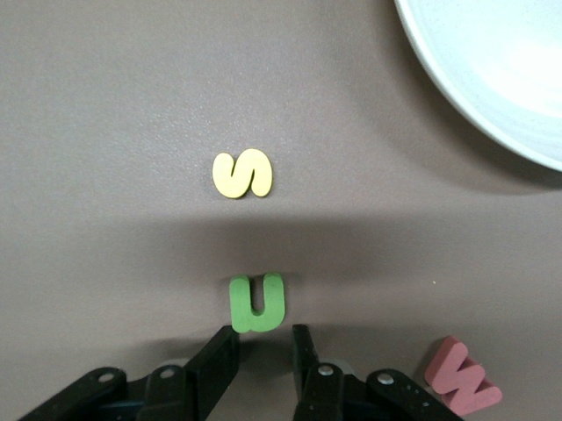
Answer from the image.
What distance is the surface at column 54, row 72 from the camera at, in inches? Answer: Maybe 5.5 inches.
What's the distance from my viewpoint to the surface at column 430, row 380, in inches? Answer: The surface at column 430, row 380 sits about 6.1 inches away.
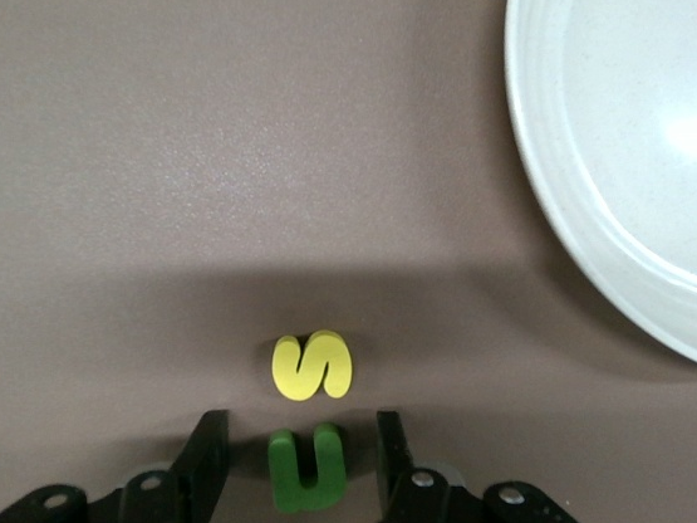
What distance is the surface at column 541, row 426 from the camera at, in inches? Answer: Maybe 6.6 inches.
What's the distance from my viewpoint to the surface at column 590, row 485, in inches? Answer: The surface at column 590, row 485 sits about 6.7 inches away.
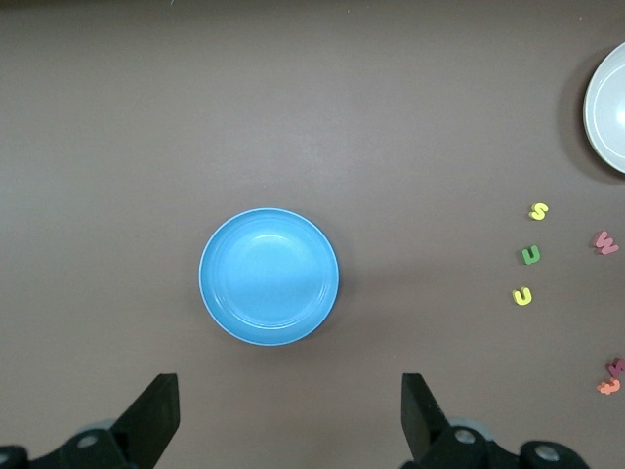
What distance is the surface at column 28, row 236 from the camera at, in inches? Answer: Maybe 21.6 inches.
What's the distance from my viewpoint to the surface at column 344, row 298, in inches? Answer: The surface at column 344, row 298 sits about 22.1 inches away.
